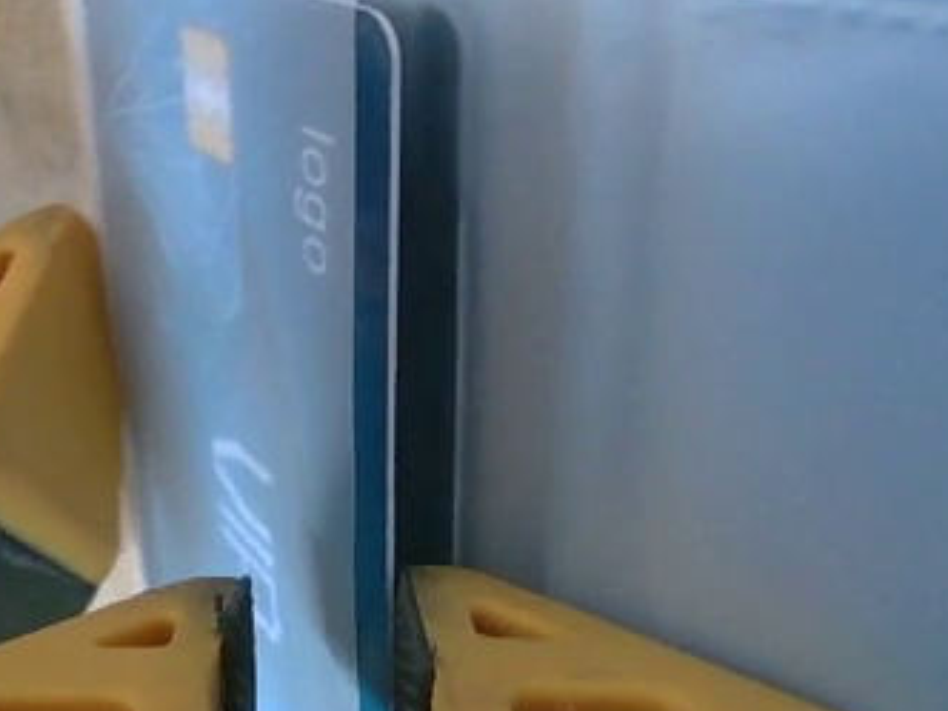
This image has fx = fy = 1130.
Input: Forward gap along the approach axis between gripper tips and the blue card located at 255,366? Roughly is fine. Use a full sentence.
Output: Along the tool axis, the blue card located at 255,366 sits beyond the tool tip by 2 cm.
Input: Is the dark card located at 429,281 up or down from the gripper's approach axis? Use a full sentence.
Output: In the gripper frame, the vertical direction toward the dark card located at 429,281 is up.
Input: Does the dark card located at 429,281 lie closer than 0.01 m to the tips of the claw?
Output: no
